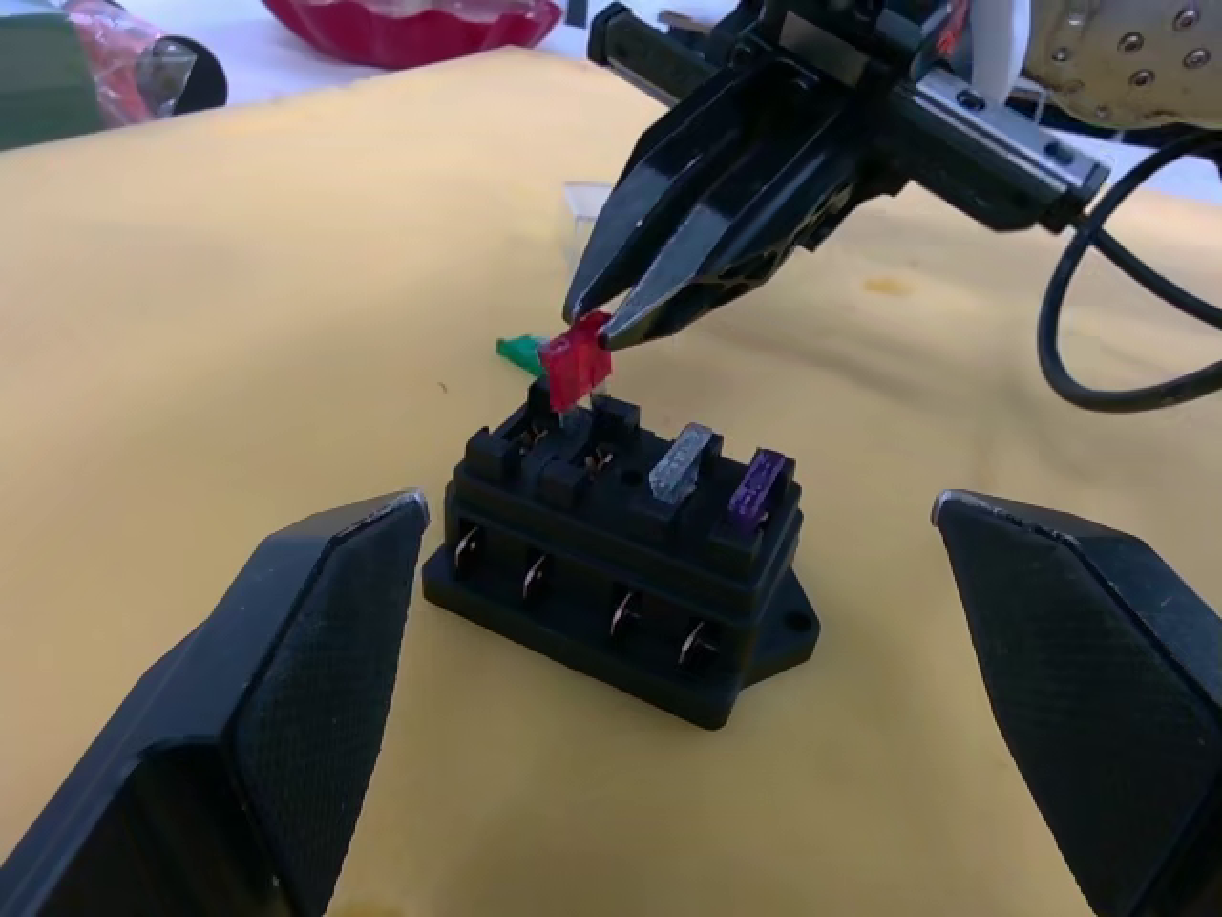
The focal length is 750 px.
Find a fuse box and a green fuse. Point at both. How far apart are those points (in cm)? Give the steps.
Fuse box: pixel (625, 564), depth: about 13.7 cm
Green fuse: pixel (520, 352), depth: about 22.5 cm
Difference across the image: about 5.8 cm
Depth difference = 22.5 - 13.7 = 8.8 cm
Total distance = sqrt(difference across the image^2 + depth difference^2) = sqrt(5.8^2 + 8.8^2) = 10.5 cm
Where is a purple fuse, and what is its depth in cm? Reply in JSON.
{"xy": [758, 486], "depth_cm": 13.3}
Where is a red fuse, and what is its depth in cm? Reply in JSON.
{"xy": [571, 360], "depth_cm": 14.2}
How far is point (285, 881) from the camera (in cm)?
6.4
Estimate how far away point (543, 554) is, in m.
0.143
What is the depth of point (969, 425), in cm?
22.3
